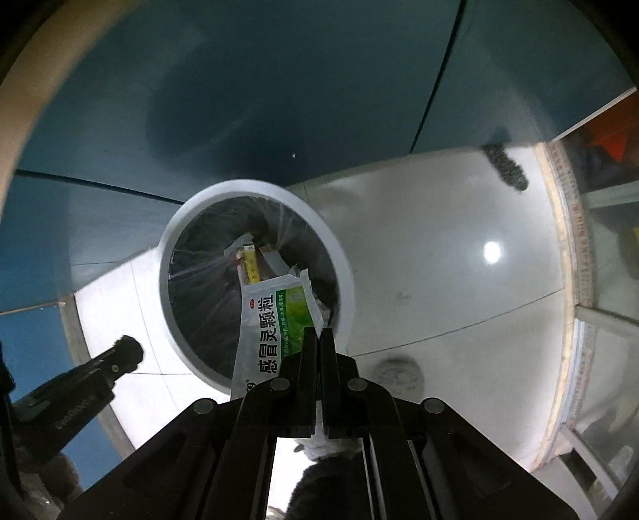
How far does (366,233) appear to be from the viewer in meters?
0.41

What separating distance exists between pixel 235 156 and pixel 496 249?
1.446 feet

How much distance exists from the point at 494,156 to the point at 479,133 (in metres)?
0.12

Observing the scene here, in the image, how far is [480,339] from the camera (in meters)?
0.39

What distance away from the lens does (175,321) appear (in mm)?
256

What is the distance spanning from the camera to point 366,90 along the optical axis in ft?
0.51

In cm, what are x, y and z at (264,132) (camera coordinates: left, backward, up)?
(4.9, -19.2, 12.4)

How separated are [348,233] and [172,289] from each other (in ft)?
0.95

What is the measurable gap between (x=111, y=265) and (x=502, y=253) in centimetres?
90.3

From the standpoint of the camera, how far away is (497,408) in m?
0.38

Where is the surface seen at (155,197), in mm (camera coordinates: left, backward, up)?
(196, -237, 89)

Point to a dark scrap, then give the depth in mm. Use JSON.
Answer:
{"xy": [505, 166], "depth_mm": 341}

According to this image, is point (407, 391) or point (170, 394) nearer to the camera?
point (407, 391)

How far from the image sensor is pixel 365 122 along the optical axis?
21.5 cm

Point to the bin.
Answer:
(256, 190)

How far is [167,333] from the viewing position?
24.2 centimetres

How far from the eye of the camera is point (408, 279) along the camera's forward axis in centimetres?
40.6

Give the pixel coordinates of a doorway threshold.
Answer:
[575, 240]

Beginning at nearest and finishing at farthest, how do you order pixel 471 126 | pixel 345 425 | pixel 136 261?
1. pixel 345 425
2. pixel 471 126
3. pixel 136 261

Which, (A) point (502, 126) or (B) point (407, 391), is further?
(B) point (407, 391)
